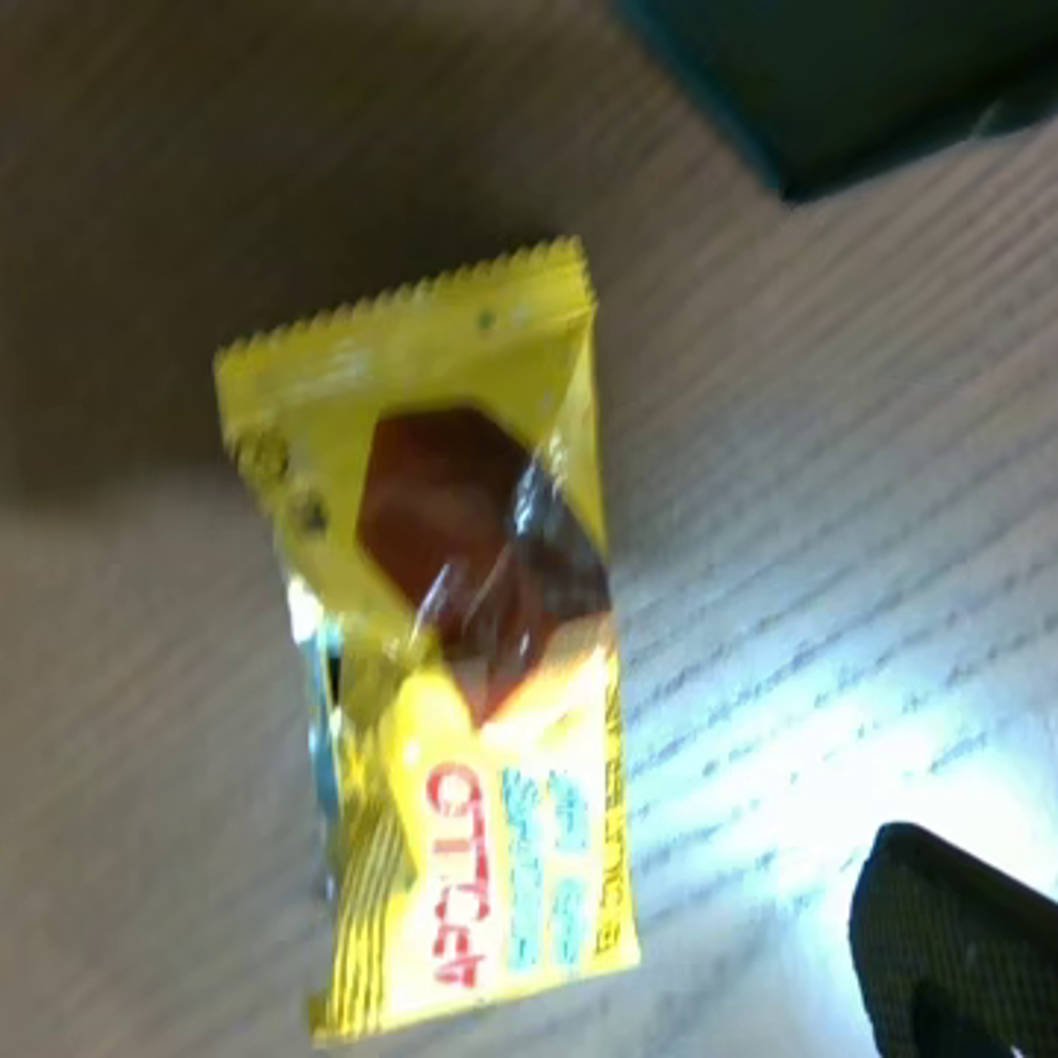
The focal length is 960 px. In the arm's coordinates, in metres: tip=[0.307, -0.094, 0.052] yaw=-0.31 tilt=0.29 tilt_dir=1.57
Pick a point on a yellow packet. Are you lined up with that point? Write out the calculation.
Yellow packet: at (407, 407)
Where the gripper would land: (427, 734)
Error right in the picture ~ -0.003 m
Error up in the picture ~ 0.043 m
Picture right, in the arm's axes = (cos(yaw), sin(yaw)) = (cos(-0.31), sin(-0.31)) = (0.952, -0.305)
Picture up, in the arm's axes = (-sin(yaw), cos(yaw)) = (0.305, 0.952)
Move = error right * picture right + error up * picture up = -0.003 * (0.952, -0.305) + 0.043 * (0.305, 0.952) = (0.010, 0.042) m
Goal = tip + move = (0.307, -0.094) + (0.010, 0.042) = (0.317, -0.052) m
Distance to move = sqrt(0.010**2 + 0.042**2) = 0.043 m
Lined up (within 0.02 m)? 0.043 >= 0.02, so no
